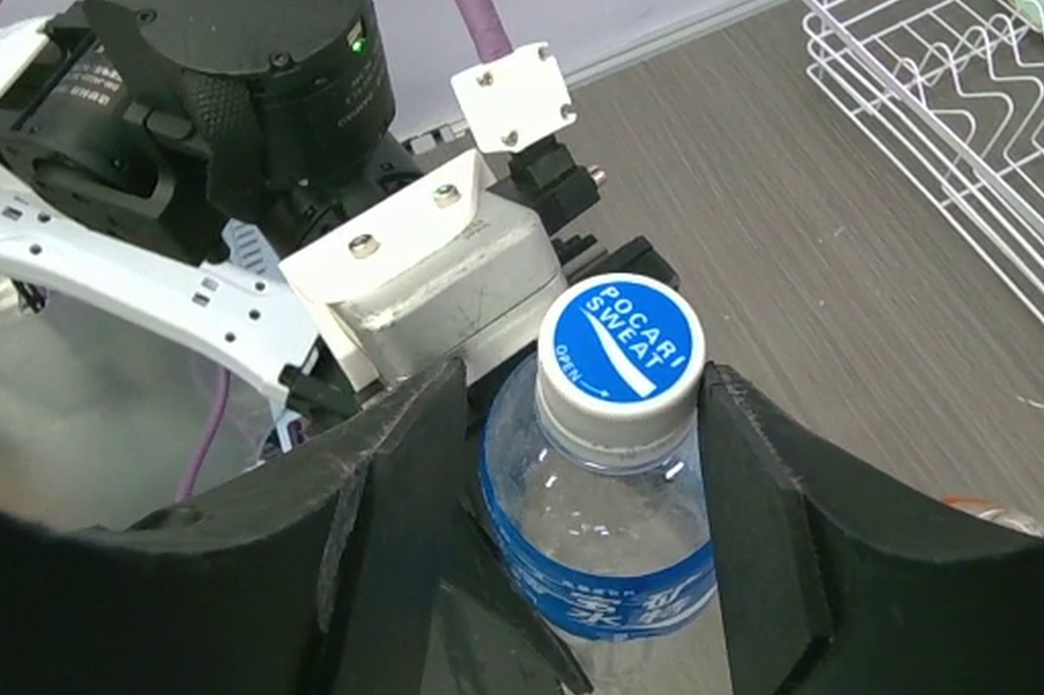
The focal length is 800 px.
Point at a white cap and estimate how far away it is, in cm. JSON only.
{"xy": [620, 343], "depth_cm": 13.6}
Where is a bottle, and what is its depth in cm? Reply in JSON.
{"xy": [590, 465], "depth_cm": 14.6}
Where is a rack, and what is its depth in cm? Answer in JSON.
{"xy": [1024, 145], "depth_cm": 64.1}
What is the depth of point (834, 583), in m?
0.067
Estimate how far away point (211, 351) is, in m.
0.445
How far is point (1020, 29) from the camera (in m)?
0.692
